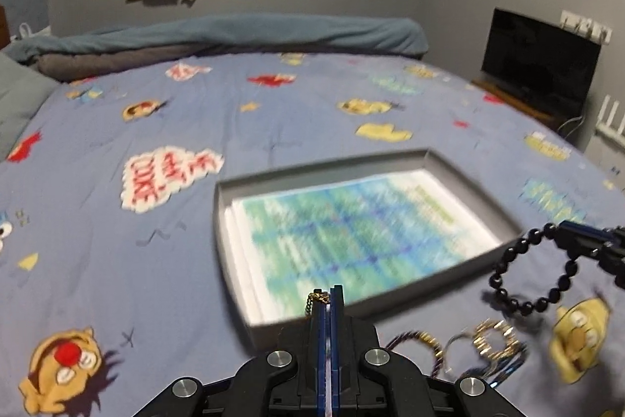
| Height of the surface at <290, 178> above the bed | 1.7 centimeters |
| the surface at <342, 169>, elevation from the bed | 1.8 centimeters |
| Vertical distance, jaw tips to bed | 10.4 centimeters |
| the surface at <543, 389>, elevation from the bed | 0.0 centimeters |
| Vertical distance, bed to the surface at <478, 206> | 1.8 centimeters |
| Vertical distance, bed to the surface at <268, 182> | 1.7 centimeters |
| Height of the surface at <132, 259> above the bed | 0.0 centimeters |
